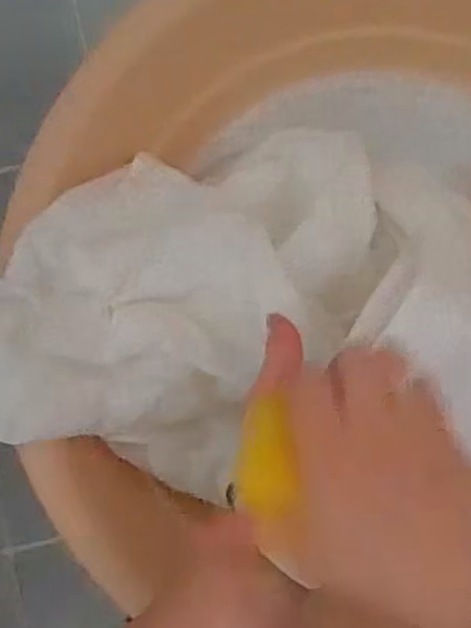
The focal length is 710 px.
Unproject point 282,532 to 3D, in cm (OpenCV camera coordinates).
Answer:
(2.0, 9.4, 29.8)

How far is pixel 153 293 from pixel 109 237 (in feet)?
0.134

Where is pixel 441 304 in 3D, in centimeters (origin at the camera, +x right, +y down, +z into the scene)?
(11.3, -0.5, 37.9)

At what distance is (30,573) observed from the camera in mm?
598

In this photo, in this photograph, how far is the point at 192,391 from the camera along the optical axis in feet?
1.384

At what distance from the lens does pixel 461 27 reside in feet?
1.510

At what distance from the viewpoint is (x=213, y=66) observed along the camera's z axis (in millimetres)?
468

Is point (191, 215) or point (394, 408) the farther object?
point (191, 215)

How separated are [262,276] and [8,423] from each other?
6.68 inches

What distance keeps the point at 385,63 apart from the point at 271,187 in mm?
121

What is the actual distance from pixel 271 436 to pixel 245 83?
0.887 ft

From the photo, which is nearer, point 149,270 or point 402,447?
point 402,447

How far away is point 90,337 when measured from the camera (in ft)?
1.352

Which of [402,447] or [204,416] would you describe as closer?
[402,447]

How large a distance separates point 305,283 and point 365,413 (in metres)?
0.162

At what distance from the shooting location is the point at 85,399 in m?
0.419

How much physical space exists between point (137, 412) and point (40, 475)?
66mm

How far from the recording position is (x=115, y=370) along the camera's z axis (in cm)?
41.7

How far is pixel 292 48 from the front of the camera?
475 mm

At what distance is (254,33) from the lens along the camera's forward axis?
466 millimetres

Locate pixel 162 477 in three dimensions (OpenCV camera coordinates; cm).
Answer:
(-4.8, 10.9, 47.1)
